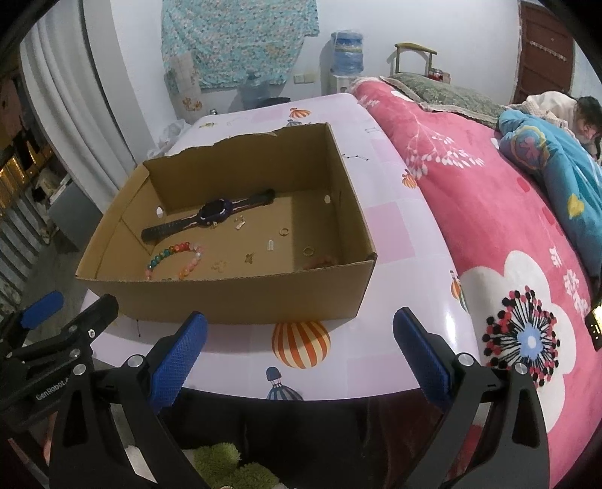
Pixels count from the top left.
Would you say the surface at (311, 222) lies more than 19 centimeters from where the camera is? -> Yes.
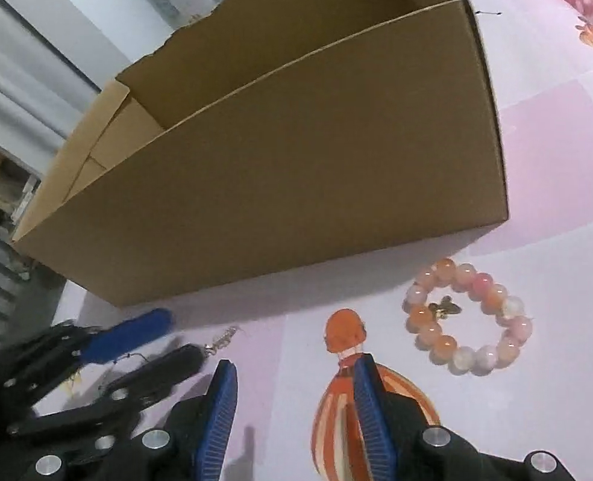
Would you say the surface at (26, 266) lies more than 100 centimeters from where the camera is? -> Yes.
